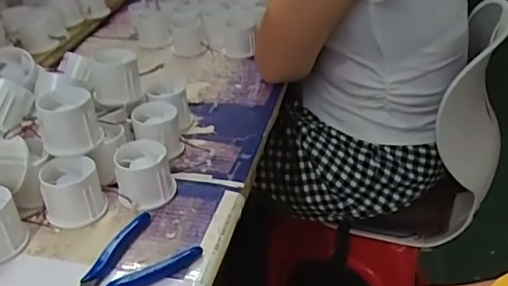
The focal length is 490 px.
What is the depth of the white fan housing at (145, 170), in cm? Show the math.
Endpoints: (145, 139), (145, 211)
Real span ≈ 7.3 cm
Apparent span = 211 - 139 = 72 px
Depth = focal length × real span / apparent span = 490 × 7.3 / 72 = 49.7 cm
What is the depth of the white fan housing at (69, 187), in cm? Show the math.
Endpoints: (73, 156), (73, 228)
Real span ≈ 7.0 cm
Apparent span = 228 - 156 = 72 px
Depth = focal length × real span / apparent span = 490 × 7.0 / 72 = 47.6 cm
